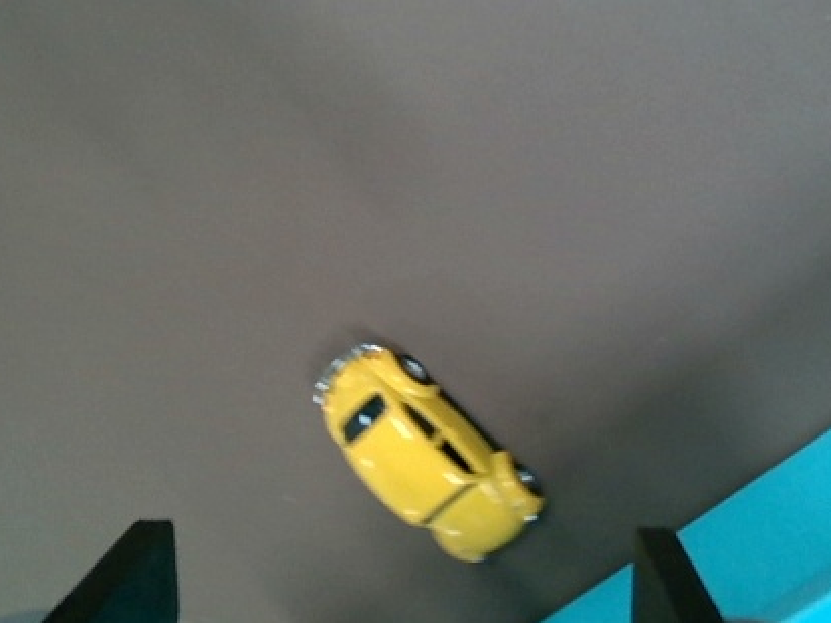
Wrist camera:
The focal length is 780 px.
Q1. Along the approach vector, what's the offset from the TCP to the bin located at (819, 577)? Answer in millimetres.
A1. 77

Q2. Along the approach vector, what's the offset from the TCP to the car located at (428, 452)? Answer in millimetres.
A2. 152

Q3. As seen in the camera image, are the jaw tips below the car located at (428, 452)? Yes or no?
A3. Yes

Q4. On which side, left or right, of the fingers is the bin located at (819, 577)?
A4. right

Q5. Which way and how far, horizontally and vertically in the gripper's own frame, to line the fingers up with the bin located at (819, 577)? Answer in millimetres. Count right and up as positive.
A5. [126, -51]

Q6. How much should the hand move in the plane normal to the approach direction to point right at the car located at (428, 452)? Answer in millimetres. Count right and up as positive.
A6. [-2, -37]

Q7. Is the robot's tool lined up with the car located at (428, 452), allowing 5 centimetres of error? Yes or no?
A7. Yes

